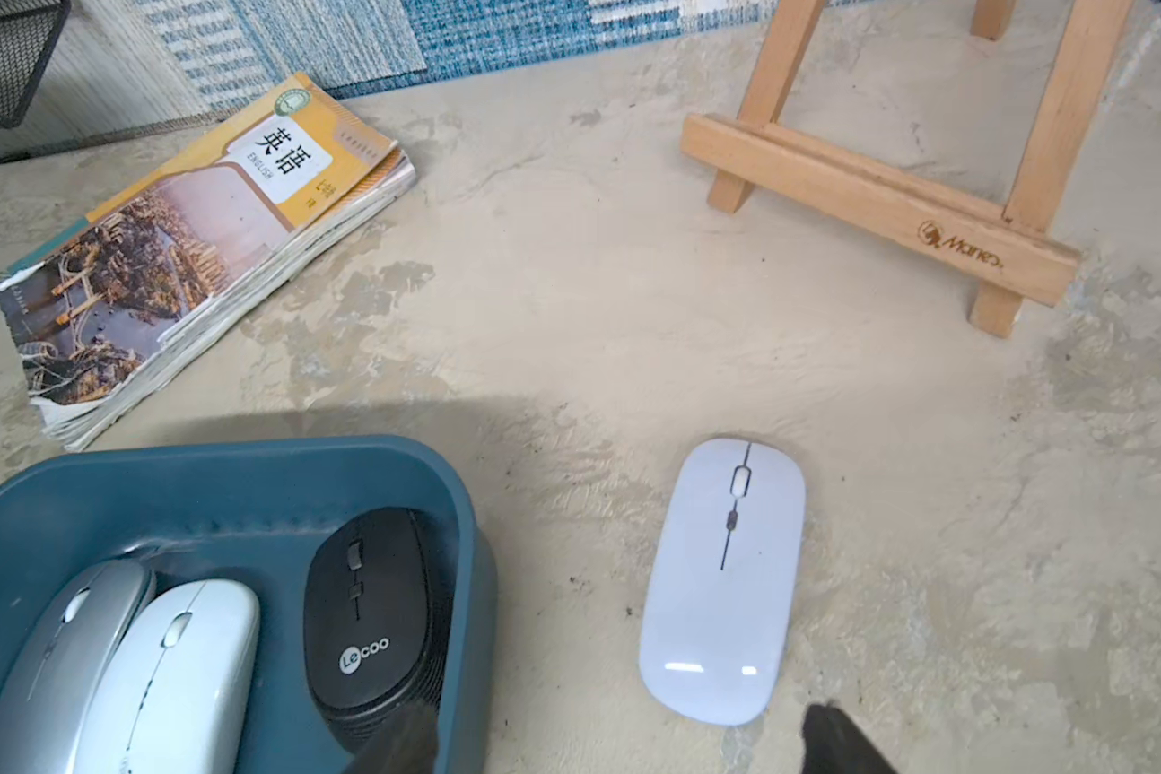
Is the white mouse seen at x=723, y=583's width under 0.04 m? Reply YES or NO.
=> NO
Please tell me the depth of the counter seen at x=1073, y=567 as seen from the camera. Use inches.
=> About 9.8 in from the camera.
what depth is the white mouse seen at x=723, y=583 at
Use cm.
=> I'd estimate 24.5 cm.
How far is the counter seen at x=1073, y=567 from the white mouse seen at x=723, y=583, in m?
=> roughly 0.145 m
